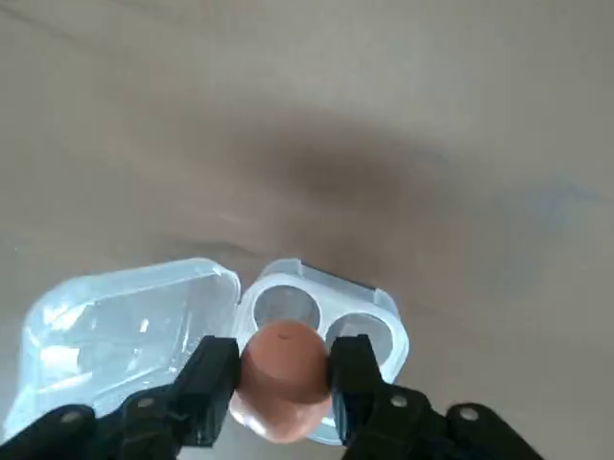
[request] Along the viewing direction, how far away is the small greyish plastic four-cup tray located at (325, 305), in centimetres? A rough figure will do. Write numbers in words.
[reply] twenty-two centimetres
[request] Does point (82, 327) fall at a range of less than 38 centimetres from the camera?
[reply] yes
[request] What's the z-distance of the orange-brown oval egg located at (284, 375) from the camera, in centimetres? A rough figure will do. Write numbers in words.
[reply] thirteen centimetres
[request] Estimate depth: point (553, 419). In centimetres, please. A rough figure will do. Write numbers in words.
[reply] twenty-six centimetres
